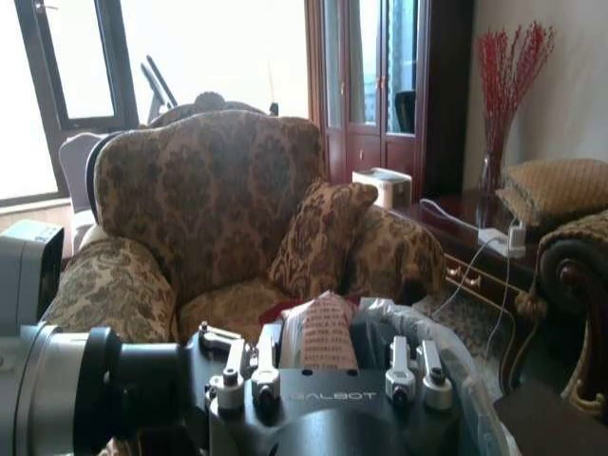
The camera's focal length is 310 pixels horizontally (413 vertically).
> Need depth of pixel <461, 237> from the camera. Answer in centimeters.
Depth: 145.9 cm.
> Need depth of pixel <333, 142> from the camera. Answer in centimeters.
Depth: 316.1 cm.
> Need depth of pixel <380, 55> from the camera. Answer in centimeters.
Depth: 237.8 cm.
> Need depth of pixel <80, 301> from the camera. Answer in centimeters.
Depth: 75.5 cm.
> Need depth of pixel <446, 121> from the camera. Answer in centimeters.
Depth: 215.6 cm.
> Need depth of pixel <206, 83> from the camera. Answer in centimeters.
Depth: 307.1 cm.
